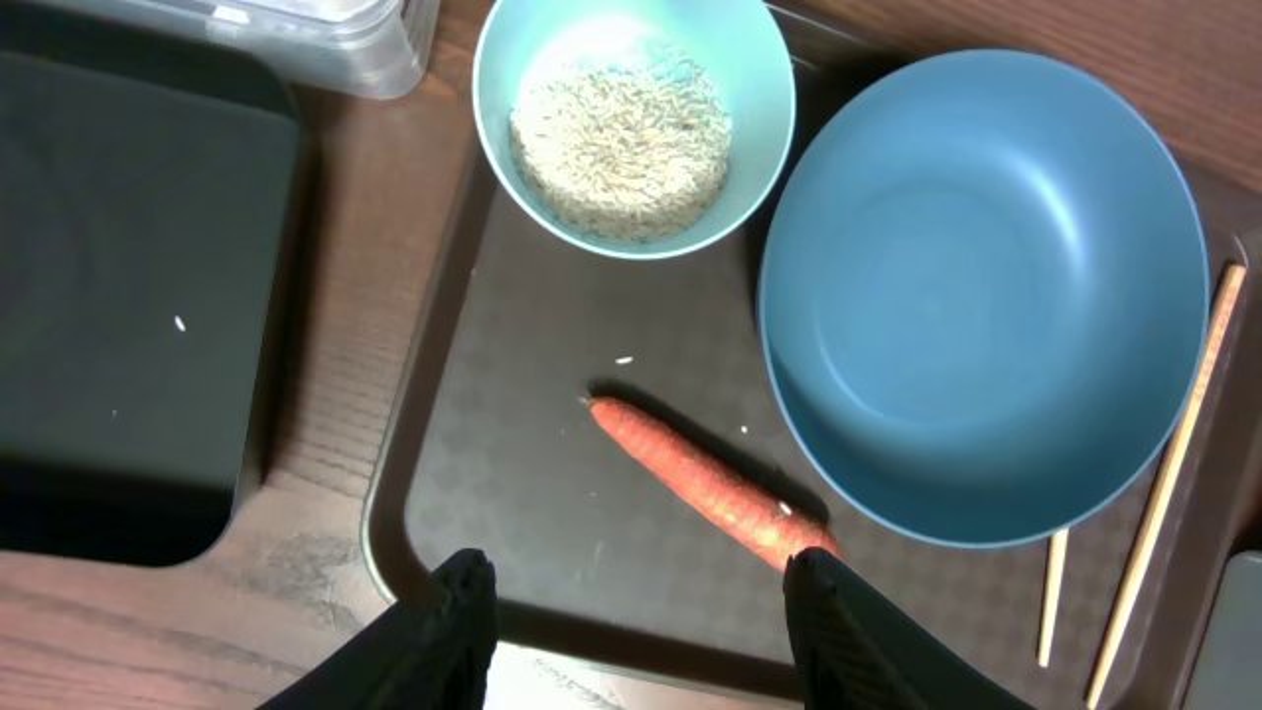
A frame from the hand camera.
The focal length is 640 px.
Input: Is the blue dish at (982, 288) too wide for a 14cm grip? Answer in JSON.
Output: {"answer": true}
Input: In this photo, which way must the rice travel vertically to reach the blue dish at (982, 288): up or down? Answer in JSON.
Output: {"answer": "down"}
Input: Is the blue dish at (982, 288) positioned on the right or on the left of the carrot, as seen in the image? Answer in JSON.
Output: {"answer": "right"}
Input: Moving the blue dish at (982, 288) toward the carrot: up or down, as seen in the picture? Answer in JSON.
Output: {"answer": "down"}
Input: If the blue dish at (982, 288) stays put, which way does the rice go to reach it, right or left? Answer in JSON.
Output: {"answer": "right"}
